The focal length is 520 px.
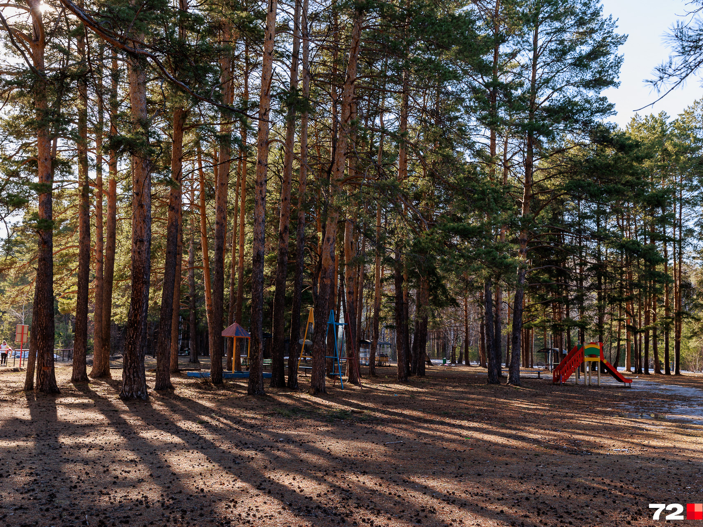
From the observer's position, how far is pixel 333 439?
26.8 feet

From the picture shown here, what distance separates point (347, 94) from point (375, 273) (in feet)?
30.0

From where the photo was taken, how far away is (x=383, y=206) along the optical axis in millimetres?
12549

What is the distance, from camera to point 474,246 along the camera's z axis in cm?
1350

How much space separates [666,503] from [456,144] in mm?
10635

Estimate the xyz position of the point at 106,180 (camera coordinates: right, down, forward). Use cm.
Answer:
(-800, -271, 1681)

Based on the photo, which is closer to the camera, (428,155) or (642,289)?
(428,155)

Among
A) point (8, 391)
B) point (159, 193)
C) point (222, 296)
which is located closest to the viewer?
point (8, 391)

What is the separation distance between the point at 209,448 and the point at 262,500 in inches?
103

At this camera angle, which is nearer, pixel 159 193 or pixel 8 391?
pixel 8 391

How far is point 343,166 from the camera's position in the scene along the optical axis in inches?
579

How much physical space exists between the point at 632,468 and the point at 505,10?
1672cm

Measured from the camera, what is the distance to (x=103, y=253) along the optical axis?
2315 centimetres

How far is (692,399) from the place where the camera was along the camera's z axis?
17.0 m

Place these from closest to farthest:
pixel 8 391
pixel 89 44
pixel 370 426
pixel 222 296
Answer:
pixel 89 44 → pixel 370 426 → pixel 8 391 → pixel 222 296

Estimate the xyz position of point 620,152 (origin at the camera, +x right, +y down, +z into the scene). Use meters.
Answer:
(9.74, -4.03, 18.69)

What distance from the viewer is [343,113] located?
15.0 meters

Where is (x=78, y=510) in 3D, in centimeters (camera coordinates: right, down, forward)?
(-232, 210, 437)

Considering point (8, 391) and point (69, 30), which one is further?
point (8, 391)

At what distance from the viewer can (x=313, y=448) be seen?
24.2ft

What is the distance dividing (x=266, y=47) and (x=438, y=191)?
20.1 feet

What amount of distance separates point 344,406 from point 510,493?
7.31m

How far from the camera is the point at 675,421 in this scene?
11.5m
